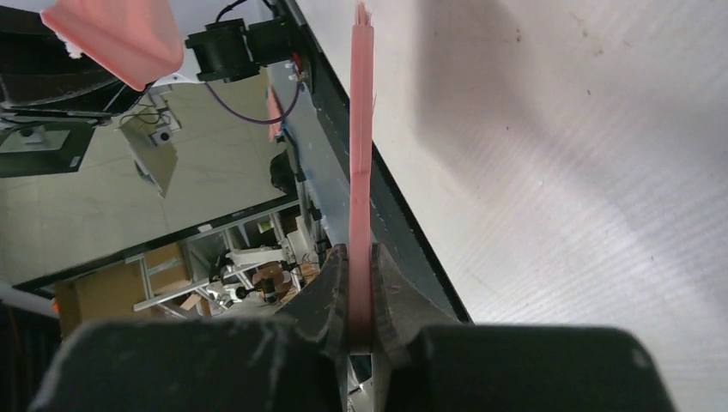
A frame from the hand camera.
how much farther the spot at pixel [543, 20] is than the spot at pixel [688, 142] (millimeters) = 36
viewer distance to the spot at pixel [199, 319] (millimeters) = 35
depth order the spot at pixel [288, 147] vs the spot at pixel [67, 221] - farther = spot at pixel [67, 221]
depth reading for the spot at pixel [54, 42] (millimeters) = 289
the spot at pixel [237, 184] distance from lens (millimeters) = 2957
